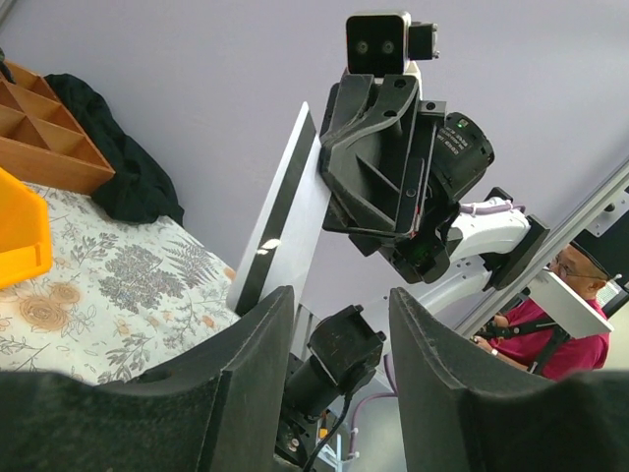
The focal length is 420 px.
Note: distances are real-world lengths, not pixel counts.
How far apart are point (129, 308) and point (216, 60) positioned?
19.30 inches

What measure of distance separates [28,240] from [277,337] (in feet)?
1.270

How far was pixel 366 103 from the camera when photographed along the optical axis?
0.259 meters

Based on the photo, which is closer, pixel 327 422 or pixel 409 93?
pixel 409 93

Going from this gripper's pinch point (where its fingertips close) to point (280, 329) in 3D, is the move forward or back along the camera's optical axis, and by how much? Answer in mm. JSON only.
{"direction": "back", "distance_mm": 27}

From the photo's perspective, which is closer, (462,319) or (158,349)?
(158,349)

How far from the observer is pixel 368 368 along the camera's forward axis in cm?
50.1

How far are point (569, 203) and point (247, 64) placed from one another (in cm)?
67.5

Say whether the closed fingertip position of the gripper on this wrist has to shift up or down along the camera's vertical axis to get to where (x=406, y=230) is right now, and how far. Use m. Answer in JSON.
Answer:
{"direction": "up", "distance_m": 0.023}

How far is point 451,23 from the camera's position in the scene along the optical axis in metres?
0.736

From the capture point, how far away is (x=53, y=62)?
79.8cm

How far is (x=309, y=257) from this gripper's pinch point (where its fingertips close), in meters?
0.036

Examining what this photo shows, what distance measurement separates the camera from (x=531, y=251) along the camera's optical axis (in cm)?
54.6

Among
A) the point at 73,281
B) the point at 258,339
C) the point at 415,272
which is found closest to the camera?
the point at 258,339

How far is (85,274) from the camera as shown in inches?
19.56

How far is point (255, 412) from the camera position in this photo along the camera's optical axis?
0.293 ft

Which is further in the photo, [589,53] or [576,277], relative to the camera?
[576,277]

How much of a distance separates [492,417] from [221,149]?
816 millimetres

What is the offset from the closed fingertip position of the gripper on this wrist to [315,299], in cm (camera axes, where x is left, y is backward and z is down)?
(0.5, -72.6, 11.1)

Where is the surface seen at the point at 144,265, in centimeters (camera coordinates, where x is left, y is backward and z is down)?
(23.1, -59.6, 4.1)

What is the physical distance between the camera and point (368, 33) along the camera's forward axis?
0.288 meters

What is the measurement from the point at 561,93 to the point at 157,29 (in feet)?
2.449

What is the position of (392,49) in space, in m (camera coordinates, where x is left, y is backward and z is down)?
(-0.054, -0.288, -0.128)

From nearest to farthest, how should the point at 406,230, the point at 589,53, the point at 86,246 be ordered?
the point at 406,230 < the point at 86,246 < the point at 589,53

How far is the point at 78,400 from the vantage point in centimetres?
3.7

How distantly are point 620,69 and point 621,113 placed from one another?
0.080 meters

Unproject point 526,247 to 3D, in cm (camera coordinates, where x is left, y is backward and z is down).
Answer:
(-28.1, -53.8, 1.5)
